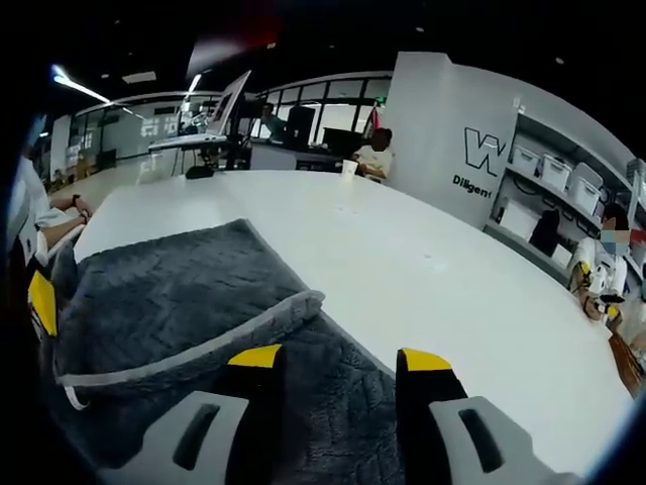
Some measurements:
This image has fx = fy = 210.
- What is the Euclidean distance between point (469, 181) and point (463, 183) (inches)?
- 3.4 inches
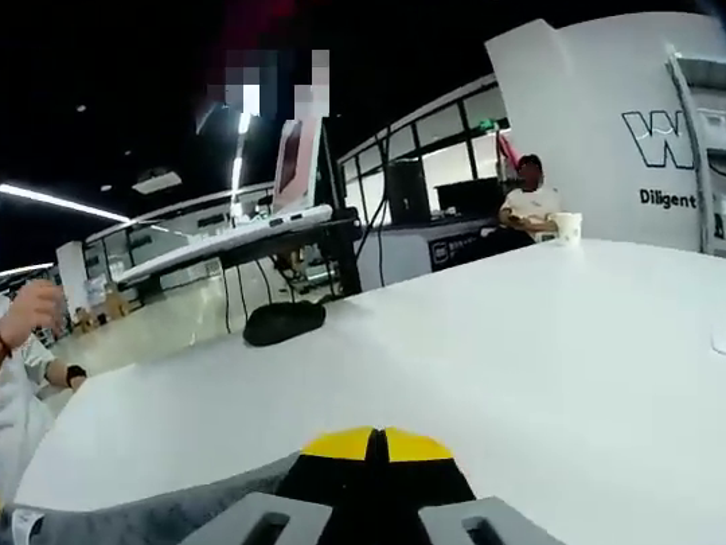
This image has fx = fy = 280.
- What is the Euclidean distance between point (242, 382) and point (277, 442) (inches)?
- 3.7 inches
